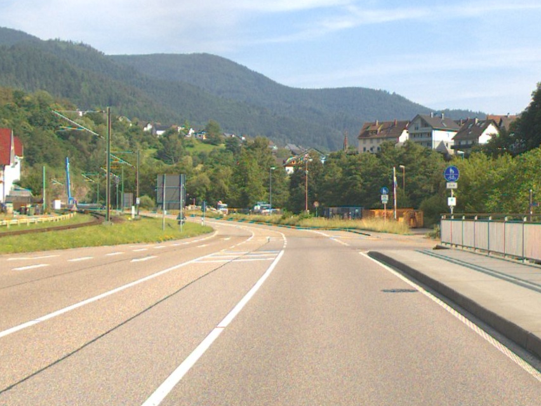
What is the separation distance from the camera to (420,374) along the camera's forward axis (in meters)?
9.57

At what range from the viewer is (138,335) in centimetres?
1277

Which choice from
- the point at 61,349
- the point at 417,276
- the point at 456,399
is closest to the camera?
the point at 456,399

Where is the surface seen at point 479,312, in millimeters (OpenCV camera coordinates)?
(3083, 1543, 14908)

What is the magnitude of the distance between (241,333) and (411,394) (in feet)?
15.8

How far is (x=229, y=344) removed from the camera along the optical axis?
11.8 metres

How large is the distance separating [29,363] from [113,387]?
181 centimetres

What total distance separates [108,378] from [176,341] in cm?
285

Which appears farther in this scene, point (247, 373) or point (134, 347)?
point (134, 347)

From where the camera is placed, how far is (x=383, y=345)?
11.7m

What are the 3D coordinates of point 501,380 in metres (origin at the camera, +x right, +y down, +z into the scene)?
(2.08, 1.53, 9.10)

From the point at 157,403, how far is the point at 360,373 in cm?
226

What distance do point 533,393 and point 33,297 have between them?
1162cm

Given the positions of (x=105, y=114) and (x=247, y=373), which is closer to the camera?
(x=247, y=373)

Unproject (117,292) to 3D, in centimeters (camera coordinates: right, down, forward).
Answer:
(-284, 160, 1949)

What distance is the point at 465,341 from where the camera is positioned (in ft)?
39.2

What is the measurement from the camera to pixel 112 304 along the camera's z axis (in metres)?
17.0

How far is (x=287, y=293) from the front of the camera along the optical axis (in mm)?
19335

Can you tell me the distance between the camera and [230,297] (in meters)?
18.5

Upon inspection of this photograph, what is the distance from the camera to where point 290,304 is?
1714 cm

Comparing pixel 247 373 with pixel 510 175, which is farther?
pixel 510 175

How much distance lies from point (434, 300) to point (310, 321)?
13.5 ft

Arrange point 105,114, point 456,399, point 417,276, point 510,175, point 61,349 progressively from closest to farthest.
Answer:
point 456,399, point 61,349, point 417,276, point 105,114, point 510,175
